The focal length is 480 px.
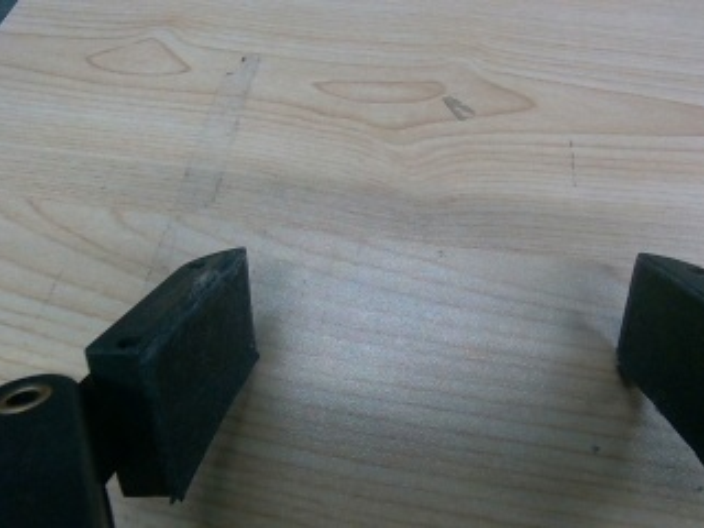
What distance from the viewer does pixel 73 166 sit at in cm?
13.1

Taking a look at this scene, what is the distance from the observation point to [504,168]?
120mm

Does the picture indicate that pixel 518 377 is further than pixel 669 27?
No

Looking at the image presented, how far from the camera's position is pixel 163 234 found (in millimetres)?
119

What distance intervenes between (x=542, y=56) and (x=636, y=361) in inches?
3.83

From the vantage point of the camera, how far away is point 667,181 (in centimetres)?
11.4

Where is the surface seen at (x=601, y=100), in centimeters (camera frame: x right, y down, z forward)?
(7.0, -4.6, 12.8)

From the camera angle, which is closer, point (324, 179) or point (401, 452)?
point (401, 452)

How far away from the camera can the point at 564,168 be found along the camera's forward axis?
11.9 centimetres

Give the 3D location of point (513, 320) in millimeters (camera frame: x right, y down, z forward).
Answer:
(35, 12, 102)

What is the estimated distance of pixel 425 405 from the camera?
0.314 ft

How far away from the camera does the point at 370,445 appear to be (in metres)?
0.093

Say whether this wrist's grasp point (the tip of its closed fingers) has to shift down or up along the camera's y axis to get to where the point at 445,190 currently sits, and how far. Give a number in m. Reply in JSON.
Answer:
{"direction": "up", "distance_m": 0.026}

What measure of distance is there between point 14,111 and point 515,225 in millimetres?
141

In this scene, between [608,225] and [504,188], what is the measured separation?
26 millimetres

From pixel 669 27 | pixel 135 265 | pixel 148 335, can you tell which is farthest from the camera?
pixel 669 27

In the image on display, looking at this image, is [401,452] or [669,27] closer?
[401,452]

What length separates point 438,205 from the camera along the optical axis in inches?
4.59

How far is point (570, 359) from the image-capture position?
9.7 cm

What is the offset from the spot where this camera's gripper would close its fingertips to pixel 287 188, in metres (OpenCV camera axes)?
(-0.036, -0.027, 0.010)

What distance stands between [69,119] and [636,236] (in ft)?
0.502

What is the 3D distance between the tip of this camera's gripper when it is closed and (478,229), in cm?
1.9

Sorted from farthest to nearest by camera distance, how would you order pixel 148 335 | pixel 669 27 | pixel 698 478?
pixel 669 27 > pixel 698 478 > pixel 148 335

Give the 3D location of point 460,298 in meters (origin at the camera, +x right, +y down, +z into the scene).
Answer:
(0.024, 0.008, 0.105)

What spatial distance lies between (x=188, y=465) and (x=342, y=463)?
3.3 cm

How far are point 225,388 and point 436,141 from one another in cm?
8.2

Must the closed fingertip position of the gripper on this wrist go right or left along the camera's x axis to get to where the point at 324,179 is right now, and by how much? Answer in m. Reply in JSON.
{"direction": "left", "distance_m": 0.026}
